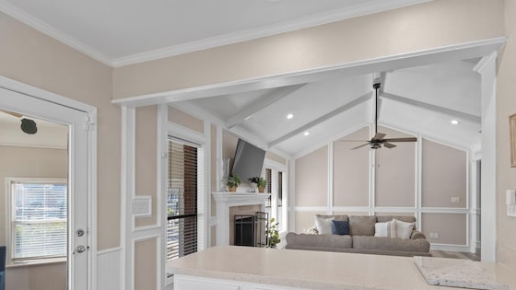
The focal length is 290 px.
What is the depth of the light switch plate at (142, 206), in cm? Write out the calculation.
Opposite edges: (141, 195), (141, 216)
Physical size ≈ 20.2 cm
Size in the image = 216 − 195 = 21 px
Distance from the camera = focal length × physical size ÷ size in the image = 290 × 20.2 ÷ 21 = 279.0 cm
